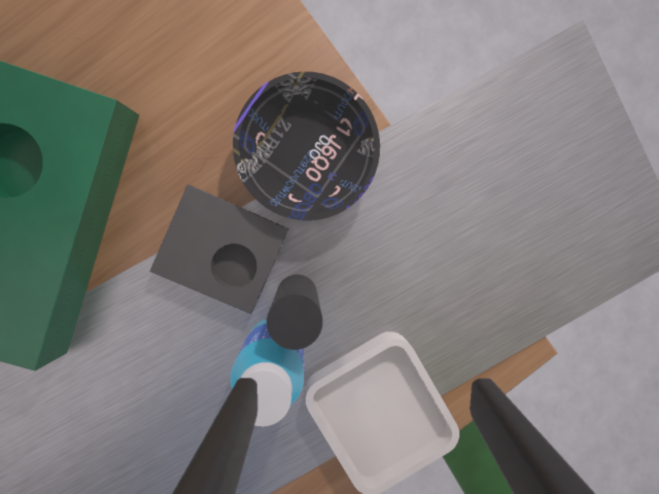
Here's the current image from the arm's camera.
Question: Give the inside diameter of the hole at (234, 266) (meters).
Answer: approx. 0.032 m

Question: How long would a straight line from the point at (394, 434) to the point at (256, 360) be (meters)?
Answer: approx. 0.145 m

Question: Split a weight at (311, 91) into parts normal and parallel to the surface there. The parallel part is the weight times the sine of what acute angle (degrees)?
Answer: approx. 56°

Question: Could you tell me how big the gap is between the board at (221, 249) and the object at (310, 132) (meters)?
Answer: approx. 0.012 m

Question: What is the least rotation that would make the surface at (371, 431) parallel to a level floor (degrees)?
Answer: approx. 0°

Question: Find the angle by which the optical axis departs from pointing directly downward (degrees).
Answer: approx. 5°

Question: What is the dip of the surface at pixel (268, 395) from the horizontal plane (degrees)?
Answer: approx. 0°

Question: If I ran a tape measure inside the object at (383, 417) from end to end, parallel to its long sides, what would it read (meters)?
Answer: approx. 0.086 m

